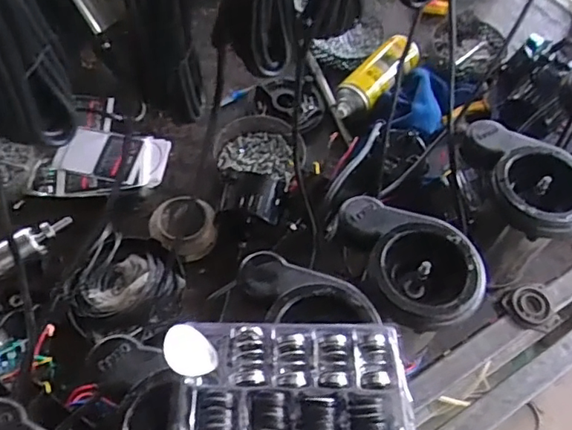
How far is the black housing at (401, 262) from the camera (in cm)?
60.3
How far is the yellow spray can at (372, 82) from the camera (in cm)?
91.0
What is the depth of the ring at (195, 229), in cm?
75.2
